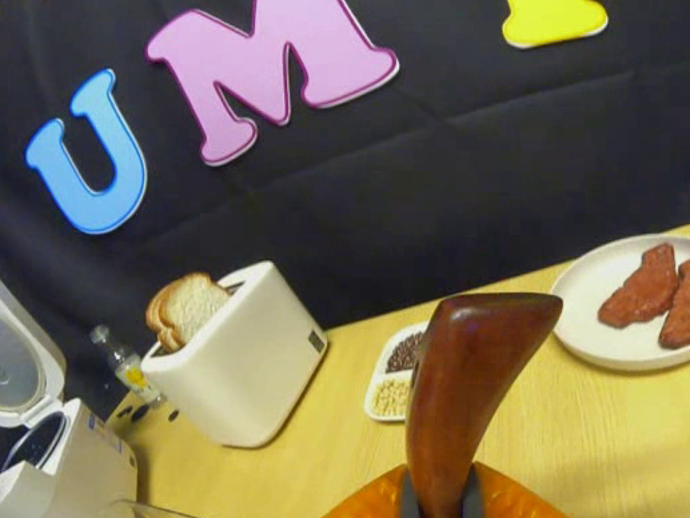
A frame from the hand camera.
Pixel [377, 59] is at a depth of 21 in.
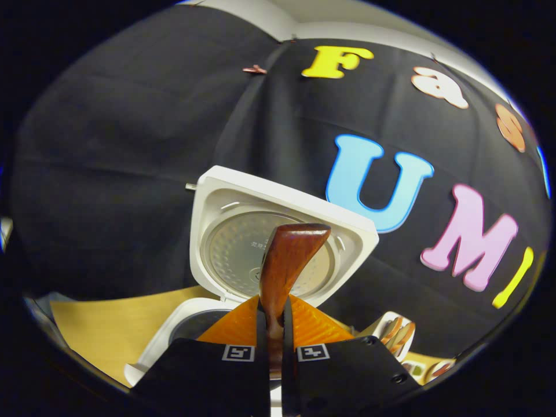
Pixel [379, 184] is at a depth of 21 in.
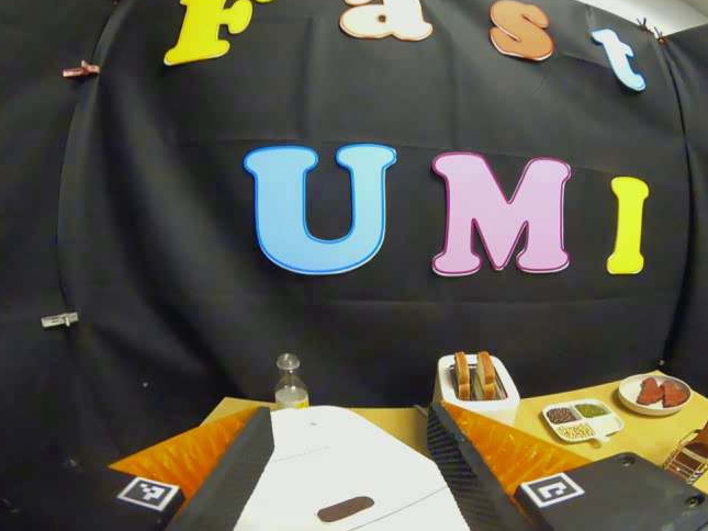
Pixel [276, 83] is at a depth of 27 in.
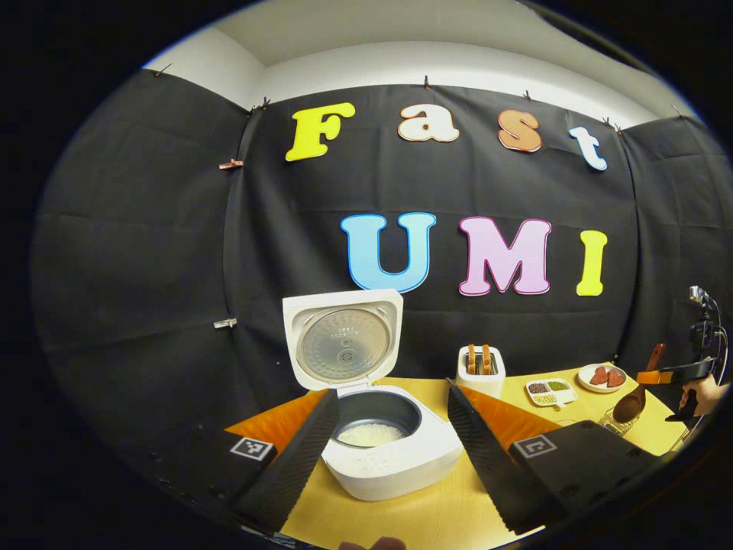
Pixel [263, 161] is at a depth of 34 in.
